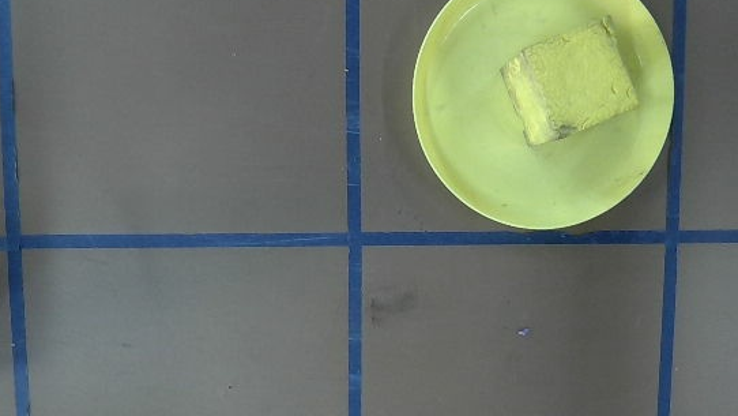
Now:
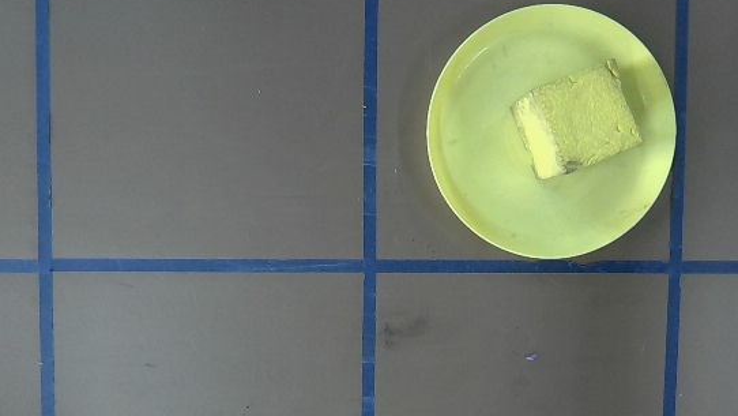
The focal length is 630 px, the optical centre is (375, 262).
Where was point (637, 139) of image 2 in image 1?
[634, 102]
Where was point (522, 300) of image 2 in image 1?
[513, 273]
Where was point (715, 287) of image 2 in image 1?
[713, 256]
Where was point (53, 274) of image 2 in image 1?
[22, 252]
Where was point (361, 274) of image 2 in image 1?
[346, 248]
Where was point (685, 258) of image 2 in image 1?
[682, 227]
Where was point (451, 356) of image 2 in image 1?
[440, 332]
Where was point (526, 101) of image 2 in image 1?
[517, 62]
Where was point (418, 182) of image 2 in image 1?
[404, 150]
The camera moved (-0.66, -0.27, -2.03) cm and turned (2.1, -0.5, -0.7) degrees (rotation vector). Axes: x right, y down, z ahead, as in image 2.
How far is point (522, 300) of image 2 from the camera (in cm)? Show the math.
Same point in image 1: (513, 273)
Lens distortion: small
Corrected for the turn = (513, 273) rotated by (-2.1, 0.5, 0.7) degrees = (519, 298)
Shift in x = 519 − 522 = -3 px, too small to triangulate
Depth by eye ≈ 48.6 cm
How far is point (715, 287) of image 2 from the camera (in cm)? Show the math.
Same point in image 1: (713, 256)
Lens distortion: small
Corrected for the turn = (713, 256) rotated by (-2.1, 0.5, 0.7) degrees = (720, 283)
Shift in x = 720 − 715 = 5 px, too small to triangulate
Depth by eye ≈ 49.1 cm
